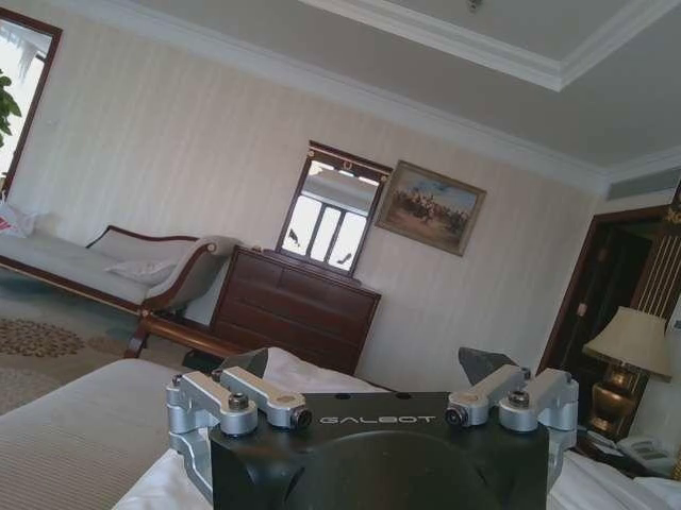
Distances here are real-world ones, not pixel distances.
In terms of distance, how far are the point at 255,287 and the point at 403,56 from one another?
6.358 ft

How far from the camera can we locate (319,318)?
313.6cm

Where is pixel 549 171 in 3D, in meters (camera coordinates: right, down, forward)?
(1.784, -0.760, 3.586)

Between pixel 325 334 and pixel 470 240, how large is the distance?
4.927 feet

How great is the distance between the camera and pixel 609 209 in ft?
11.094

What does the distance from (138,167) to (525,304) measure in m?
3.517

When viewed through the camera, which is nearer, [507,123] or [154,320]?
[154,320]

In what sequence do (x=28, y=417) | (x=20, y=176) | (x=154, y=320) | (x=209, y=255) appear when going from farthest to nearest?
(x=20, y=176) → (x=209, y=255) → (x=154, y=320) → (x=28, y=417)

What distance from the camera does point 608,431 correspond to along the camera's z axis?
7.510ft

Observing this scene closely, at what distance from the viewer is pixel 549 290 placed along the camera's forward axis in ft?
11.833

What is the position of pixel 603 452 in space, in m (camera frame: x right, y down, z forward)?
(1.252, 0.922, 1.987)

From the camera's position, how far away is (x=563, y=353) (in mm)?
3464

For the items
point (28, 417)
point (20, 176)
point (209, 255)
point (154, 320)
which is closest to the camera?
point (28, 417)

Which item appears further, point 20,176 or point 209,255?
point 20,176

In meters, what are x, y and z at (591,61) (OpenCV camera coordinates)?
(1.363, -1.090, 2.276)

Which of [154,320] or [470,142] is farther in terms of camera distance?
[470,142]

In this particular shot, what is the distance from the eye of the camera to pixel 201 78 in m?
3.546

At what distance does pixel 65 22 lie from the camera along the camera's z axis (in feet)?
11.541

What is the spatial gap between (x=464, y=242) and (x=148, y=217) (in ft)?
8.905

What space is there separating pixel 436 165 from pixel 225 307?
209.9 centimetres

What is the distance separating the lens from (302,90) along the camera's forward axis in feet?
11.680

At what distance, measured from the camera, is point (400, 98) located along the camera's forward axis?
138.43 inches

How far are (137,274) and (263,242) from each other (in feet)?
3.387
